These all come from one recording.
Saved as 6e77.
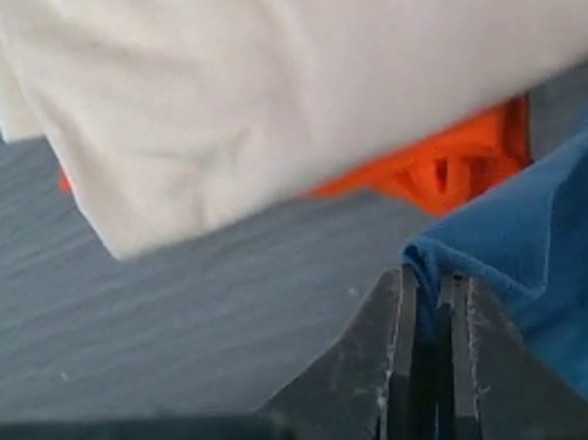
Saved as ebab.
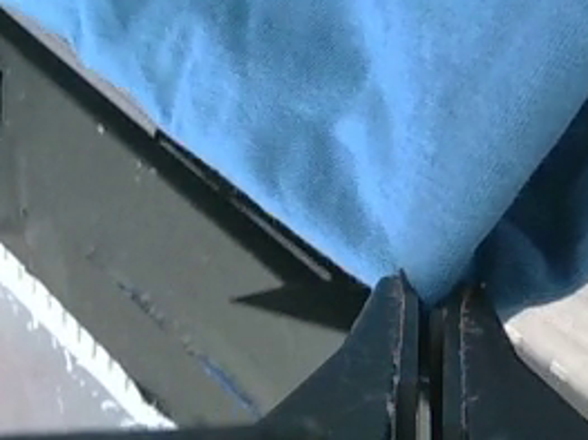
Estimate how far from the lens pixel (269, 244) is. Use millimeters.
~289 millimetres.
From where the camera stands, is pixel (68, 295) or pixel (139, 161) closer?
Pixel (139, 161).
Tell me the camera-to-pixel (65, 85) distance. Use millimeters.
~336 millimetres.
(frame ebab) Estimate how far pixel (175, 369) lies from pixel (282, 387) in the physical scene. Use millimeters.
~62 millimetres.
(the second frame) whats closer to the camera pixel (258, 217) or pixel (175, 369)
Pixel (258, 217).
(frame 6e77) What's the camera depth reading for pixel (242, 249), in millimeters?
~353 millimetres.
